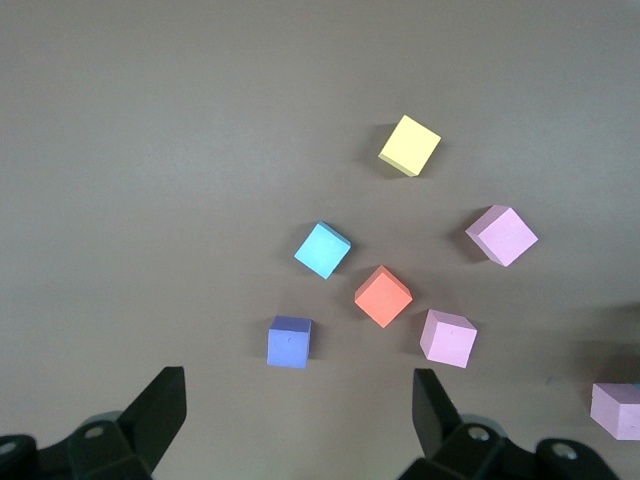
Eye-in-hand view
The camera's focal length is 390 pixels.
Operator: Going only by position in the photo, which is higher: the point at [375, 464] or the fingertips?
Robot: The fingertips
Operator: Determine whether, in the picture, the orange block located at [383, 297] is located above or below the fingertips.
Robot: Above
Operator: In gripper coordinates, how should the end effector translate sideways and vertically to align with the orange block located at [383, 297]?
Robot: 98 millimetres right; 52 millimetres down
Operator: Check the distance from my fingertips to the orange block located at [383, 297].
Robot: Approximately 419 millimetres
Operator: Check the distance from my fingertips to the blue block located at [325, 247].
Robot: Approximately 407 millimetres
